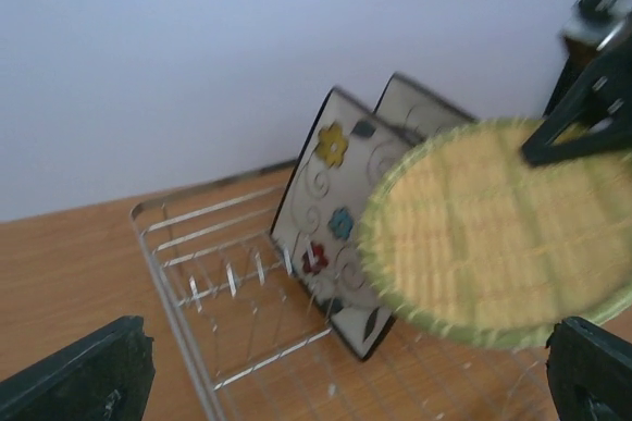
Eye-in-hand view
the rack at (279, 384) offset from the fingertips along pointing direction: 0.230 m
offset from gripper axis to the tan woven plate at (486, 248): 0.083 m to the right, 0.069 m down
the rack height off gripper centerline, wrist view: 0.281 m down
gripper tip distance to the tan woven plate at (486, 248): 0.184 m
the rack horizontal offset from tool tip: 0.069 m to the left
